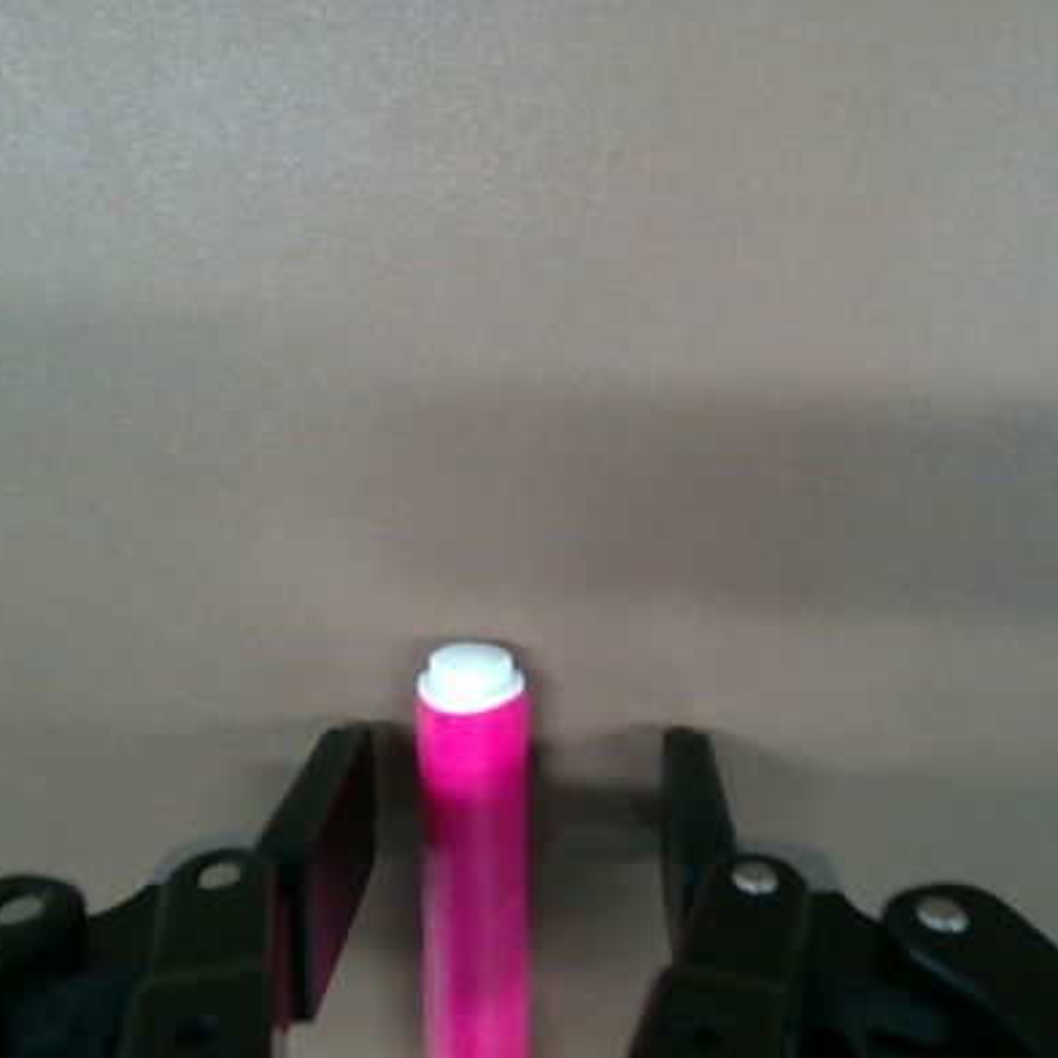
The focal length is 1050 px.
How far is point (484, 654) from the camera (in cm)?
15.2
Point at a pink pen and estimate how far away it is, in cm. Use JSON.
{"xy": [473, 840], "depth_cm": 14.6}
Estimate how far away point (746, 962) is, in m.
0.101
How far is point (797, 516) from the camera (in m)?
0.151
